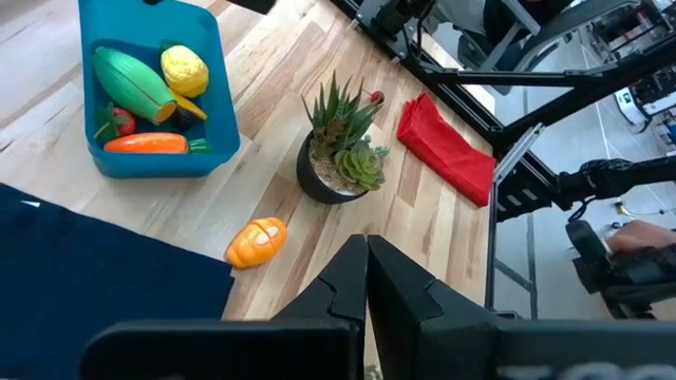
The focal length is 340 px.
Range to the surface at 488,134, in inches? Seen from the camera, the surface at 488,134 lies at a depth of 30.5 in.
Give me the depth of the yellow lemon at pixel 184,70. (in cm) From where the picture was taken, the yellow lemon at pixel 184,70 is about 36.0 cm away.
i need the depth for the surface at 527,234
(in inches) The distance between the lens and the surface at 527,234 is 101.5 in.
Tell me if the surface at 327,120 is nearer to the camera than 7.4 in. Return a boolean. false
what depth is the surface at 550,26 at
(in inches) Along the camera's viewing axis, the surface at 550,26 is 68.1 in out.
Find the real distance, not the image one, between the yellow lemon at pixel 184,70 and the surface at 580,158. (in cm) A string stretched from the yellow lemon at pixel 184,70 to the surface at 580,158 would measure 400.8 cm.
